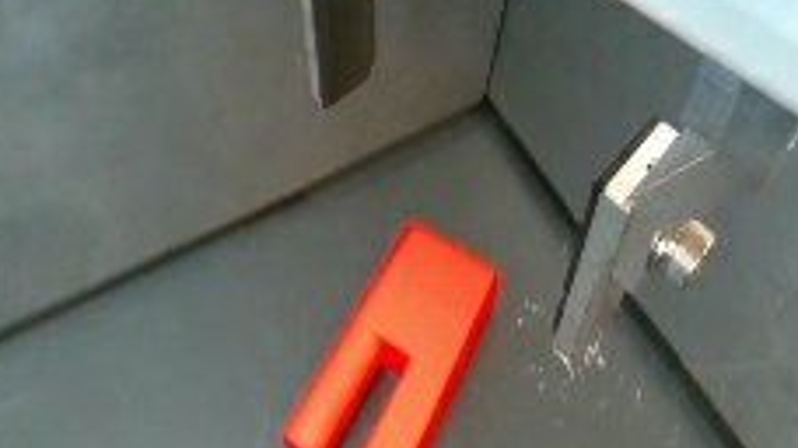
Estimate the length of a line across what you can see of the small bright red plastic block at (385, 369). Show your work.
True span ~ 5.2 cm
Edge pixels: (336, 345), (449, 401)
Apparent span = sqrt((449 - 336)**2 + (401 - 345)**2) = 126 px
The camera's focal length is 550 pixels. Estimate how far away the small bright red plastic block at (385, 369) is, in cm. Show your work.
Distance from the camera = focal length * true span / apparent span = 550 * 5.2 / 126 = 22.7 cm
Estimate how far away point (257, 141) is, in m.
0.285
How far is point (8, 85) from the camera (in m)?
0.245
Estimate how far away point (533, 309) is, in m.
0.271
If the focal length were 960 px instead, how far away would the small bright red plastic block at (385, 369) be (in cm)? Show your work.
Distance from the camera = focal length * true span / apparent span = 960 * 5.2 / 126 = 39.6 cm
